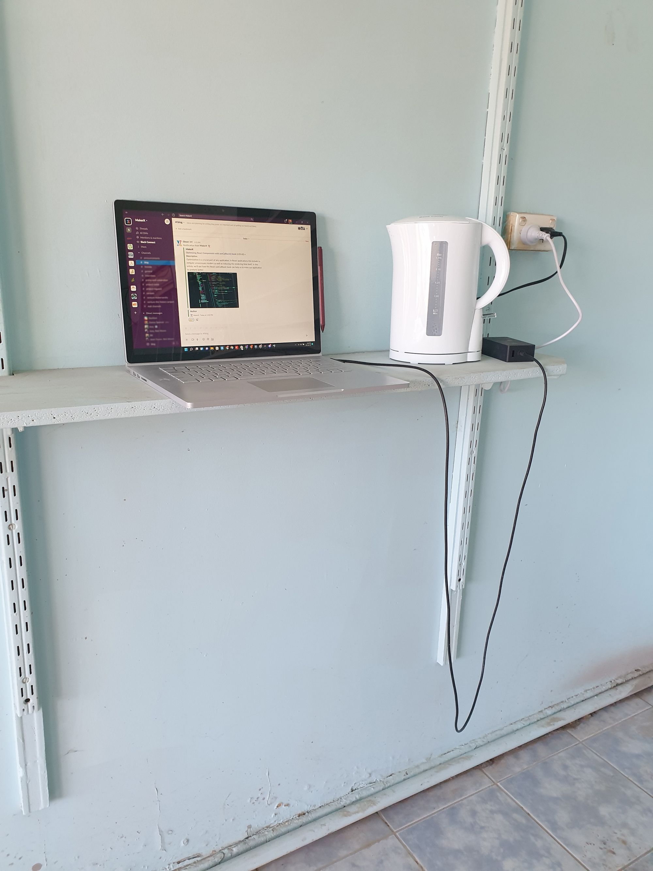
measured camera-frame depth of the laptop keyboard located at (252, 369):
1.1m.
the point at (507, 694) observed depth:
1.8m.
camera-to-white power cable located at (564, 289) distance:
1.5m.
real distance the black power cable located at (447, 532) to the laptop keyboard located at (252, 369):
0.6m.
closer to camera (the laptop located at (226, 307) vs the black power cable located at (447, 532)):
The laptop.
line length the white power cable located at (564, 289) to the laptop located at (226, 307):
0.7m.
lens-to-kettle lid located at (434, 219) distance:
1.2m.
